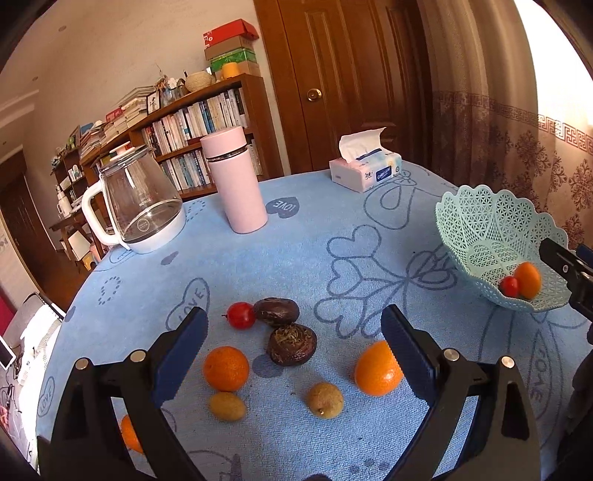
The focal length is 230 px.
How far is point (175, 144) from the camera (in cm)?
110.1
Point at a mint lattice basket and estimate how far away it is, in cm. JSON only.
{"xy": [478, 248], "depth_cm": 22.8}
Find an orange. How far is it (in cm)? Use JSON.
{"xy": [377, 371], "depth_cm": 13.1}
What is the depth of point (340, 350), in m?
0.18
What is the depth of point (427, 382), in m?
0.06
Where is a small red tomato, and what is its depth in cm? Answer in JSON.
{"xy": [239, 316], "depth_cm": 20.7}
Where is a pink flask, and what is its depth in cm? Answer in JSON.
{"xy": [225, 149], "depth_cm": 28.1}
